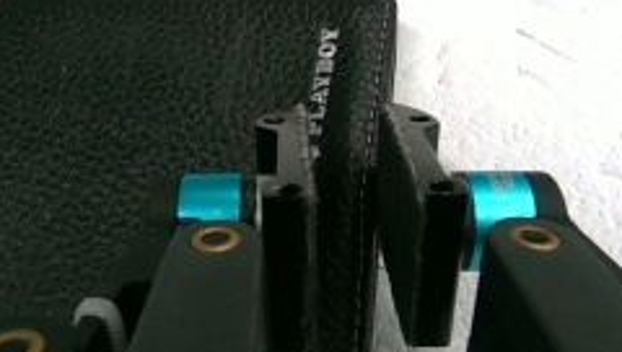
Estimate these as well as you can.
Along the viewing direction, how far away is the point at (164, 53)?
About 122 mm from the camera.
Looking at this photo, what's the depth of the point at (1, 278)?
That's 100 mm.
distance camera the point at (327, 229)
I'd estimate 100 mm.
What distance is the point at (436, 242) from the camera at?
Its depth is about 79 mm.
